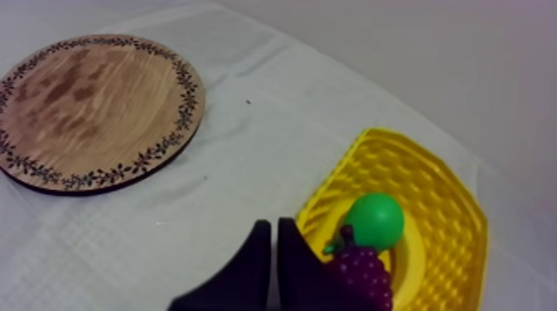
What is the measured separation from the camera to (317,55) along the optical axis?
606 mm

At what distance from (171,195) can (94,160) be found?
0.310 ft

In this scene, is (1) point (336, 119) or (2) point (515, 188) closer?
(1) point (336, 119)

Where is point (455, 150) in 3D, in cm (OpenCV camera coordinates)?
(32.0, -1.1, 55.4)

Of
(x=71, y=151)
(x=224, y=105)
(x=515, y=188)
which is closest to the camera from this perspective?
(x=71, y=151)

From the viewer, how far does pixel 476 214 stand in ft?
1.00

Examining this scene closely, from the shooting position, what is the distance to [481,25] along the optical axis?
18.05 inches

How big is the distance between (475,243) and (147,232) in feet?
1.09

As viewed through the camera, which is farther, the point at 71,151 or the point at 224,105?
the point at 224,105

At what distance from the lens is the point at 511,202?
0.53 m

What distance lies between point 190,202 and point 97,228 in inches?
3.89

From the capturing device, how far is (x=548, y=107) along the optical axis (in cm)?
46.5

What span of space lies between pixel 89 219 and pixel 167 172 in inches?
3.91

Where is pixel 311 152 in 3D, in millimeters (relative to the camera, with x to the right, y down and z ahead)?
(31, -6, 420)

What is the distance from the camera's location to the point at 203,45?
50.6cm

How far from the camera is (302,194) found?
36.8cm

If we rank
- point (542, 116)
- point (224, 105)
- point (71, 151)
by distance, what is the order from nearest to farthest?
point (71, 151) → point (224, 105) → point (542, 116)

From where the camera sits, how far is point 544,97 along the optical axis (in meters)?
0.46

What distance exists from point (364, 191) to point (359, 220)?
52mm

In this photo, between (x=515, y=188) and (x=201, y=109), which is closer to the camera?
(x=201, y=109)

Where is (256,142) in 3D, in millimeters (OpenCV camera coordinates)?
(-38, -18, 398)

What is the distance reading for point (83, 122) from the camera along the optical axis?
325 millimetres

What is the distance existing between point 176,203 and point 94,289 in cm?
12.0
